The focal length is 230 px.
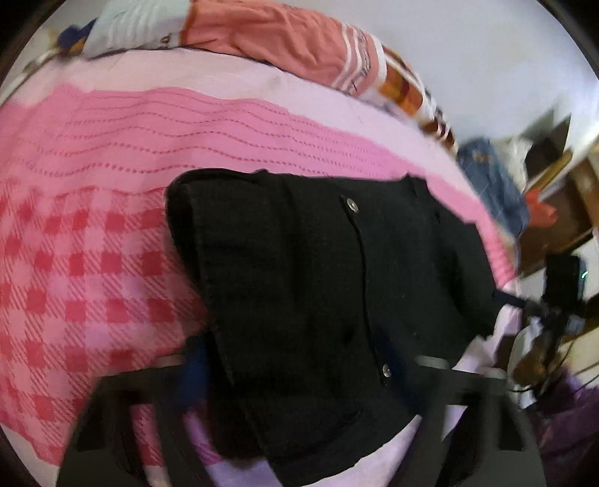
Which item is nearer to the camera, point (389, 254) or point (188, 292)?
point (188, 292)

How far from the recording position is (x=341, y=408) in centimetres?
10.2

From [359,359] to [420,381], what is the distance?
0.061m

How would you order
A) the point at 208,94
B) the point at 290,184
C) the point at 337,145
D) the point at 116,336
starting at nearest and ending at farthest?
the point at 116,336, the point at 290,184, the point at 208,94, the point at 337,145

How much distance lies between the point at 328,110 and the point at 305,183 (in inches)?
8.83

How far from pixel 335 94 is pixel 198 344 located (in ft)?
1.375

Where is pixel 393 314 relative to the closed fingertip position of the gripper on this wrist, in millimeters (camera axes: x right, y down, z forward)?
(67, 9, 24)

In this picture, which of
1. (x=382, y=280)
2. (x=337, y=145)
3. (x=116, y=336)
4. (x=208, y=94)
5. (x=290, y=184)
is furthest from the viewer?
(x=337, y=145)

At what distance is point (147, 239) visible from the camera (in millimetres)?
113

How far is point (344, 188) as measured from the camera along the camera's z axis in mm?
171

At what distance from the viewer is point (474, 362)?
0.770 feet

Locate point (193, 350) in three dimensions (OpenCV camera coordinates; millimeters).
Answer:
(-41, 38, 77)

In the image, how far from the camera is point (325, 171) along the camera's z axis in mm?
220

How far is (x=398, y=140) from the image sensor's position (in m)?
0.388

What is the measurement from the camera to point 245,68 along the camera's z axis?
239 millimetres

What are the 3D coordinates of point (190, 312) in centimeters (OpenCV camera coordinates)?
(-5.9, 3.2, 11.2)

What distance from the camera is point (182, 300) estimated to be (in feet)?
0.368

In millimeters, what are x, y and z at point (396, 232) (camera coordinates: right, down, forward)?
(80, -18, 181)

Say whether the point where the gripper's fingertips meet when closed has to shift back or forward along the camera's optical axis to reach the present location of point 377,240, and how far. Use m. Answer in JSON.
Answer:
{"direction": "forward", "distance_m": 0.028}

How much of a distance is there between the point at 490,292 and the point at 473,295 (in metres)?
0.076

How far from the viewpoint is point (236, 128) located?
18.2 cm

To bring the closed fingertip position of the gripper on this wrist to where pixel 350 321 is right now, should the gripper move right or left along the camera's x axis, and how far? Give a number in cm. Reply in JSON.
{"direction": "right", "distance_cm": 2.8}

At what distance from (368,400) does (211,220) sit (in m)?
0.128

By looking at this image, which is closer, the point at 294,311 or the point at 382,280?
the point at 294,311

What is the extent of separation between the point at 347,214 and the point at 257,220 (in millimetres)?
66

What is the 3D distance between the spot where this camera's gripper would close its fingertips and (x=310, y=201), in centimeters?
6.5
